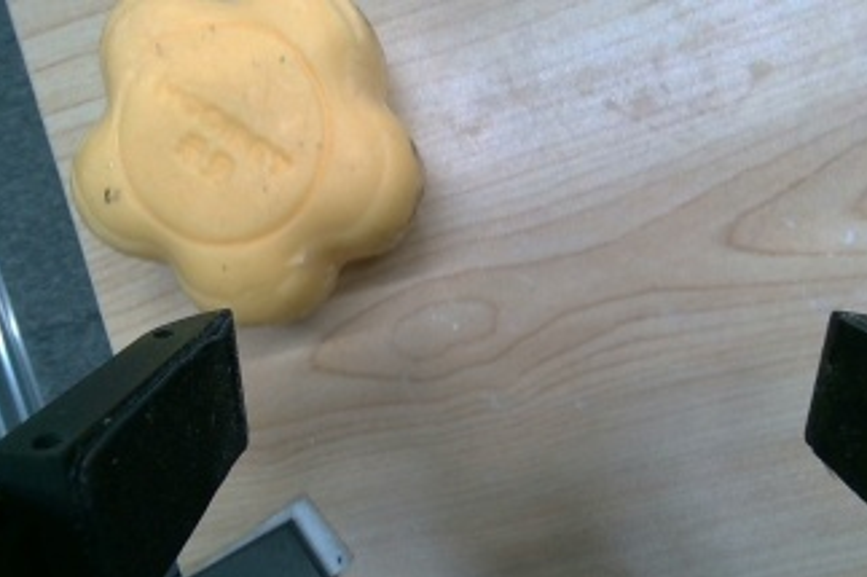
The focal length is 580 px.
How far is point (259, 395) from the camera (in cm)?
13.9
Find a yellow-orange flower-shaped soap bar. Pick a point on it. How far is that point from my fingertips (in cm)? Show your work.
Where the fingertips would meet: at (514, 361), depth ≈ 11.4 cm
Yellow-orange flower-shaped soap bar: at (248, 167), depth ≈ 9.9 cm
Ahead = object depth − fingertip depth = 9.9 − 11.4 = -1.5 cm
Right of the fingertips ≈ -4.7 cm
Down from the fingertips ≈ -3.4 cm
Total distance = √(ahead² + right² + down²) = √((-1.5)² + (-4.7)² + (-3.4)²) = 6.0 cm
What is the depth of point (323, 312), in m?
0.136
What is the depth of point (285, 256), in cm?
10.3
